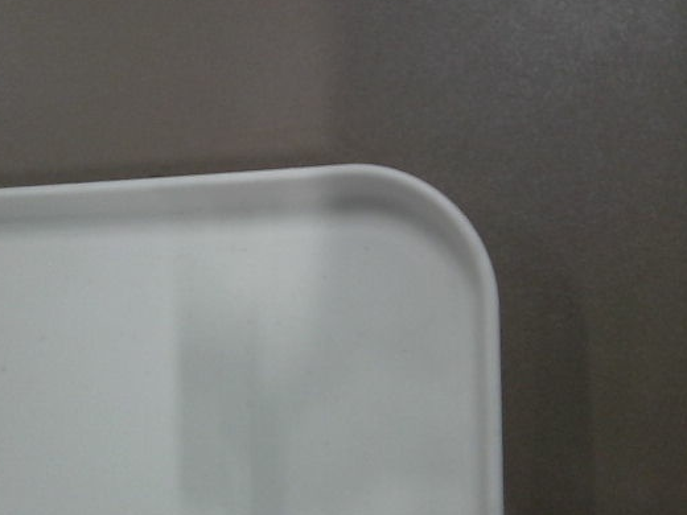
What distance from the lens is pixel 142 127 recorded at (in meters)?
0.185

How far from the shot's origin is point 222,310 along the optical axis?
6.67 inches

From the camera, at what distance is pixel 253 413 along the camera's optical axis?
0.165m

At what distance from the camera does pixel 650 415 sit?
0.142 metres

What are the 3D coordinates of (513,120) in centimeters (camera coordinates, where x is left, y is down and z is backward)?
(-4.3, -3.4, -15.4)

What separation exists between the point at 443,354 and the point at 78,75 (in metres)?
0.141

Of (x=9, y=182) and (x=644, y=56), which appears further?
(x=9, y=182)

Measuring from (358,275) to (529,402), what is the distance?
5.3cm

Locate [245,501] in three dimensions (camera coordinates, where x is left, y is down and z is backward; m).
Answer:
(0.027, 0.066, -0.164)

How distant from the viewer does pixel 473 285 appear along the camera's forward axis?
151 mm

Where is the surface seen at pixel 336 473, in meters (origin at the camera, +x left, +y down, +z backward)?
(0.002, 0.056, -0.158)

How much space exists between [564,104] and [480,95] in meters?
0.021

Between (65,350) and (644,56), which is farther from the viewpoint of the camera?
(65,350)

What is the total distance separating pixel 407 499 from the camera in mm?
153

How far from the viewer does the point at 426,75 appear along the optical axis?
0.161 m

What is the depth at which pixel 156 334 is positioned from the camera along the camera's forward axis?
0.574ft

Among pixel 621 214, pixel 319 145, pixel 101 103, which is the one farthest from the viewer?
pixel 101 103

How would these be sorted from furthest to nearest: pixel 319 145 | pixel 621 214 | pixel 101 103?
pixel 101 103 > pixel 319 145 > pixel 621 214

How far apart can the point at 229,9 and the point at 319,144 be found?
5.0 centimetres

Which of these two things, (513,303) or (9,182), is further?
(9,182)

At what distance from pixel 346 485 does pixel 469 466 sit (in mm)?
32

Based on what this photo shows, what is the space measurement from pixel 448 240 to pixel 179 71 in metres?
0.095

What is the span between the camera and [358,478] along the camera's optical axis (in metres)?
0.156
